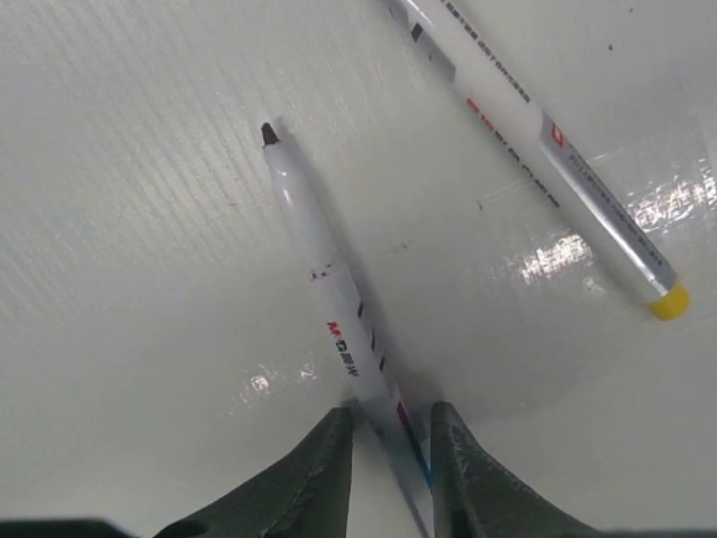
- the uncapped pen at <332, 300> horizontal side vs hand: left
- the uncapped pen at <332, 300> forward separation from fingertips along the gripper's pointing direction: 1 cm
